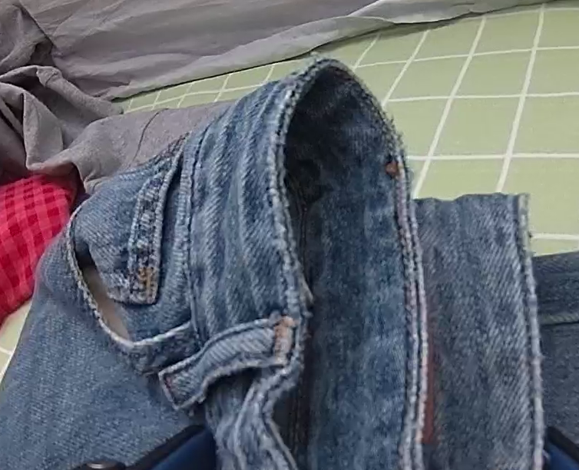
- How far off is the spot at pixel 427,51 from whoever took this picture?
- 327 millimeters.
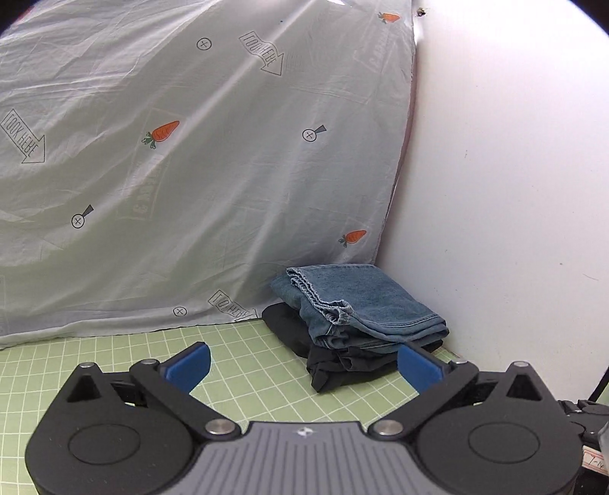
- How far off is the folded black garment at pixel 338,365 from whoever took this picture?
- 447 millimeters.
